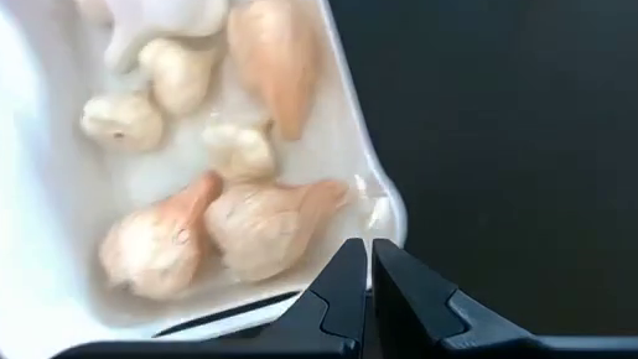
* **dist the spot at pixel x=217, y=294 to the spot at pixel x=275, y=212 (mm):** 48
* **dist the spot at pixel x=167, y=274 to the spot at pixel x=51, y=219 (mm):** 54
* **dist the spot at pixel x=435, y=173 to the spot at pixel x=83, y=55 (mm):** 195
